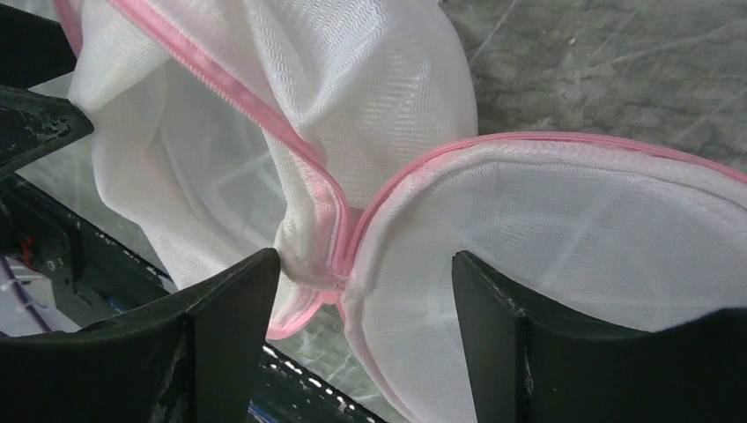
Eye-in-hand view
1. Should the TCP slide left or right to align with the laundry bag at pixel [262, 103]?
left
